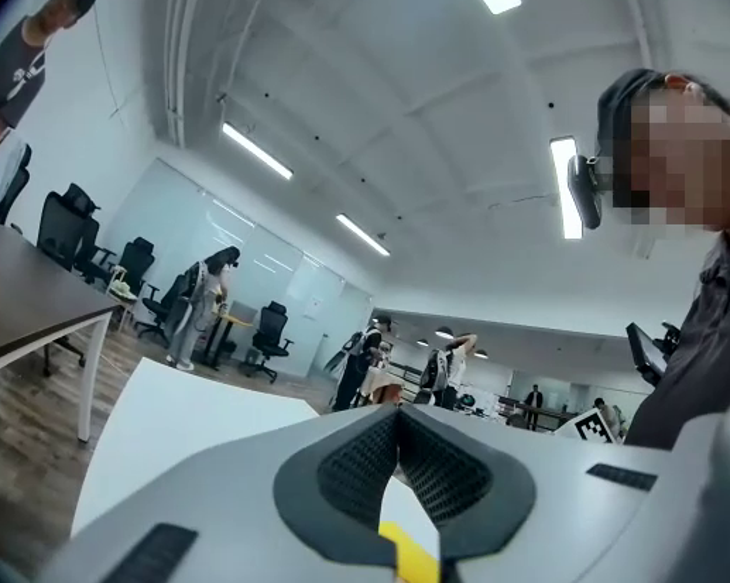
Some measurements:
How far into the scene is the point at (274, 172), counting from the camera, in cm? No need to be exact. About 409 cm.
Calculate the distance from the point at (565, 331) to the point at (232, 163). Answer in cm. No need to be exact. Close to 650 cm.
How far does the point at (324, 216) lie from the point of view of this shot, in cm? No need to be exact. Around 478 cm.
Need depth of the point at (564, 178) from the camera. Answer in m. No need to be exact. Depth: 1.23 m.
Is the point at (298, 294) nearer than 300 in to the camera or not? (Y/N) Y
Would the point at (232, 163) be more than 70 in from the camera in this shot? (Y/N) Y
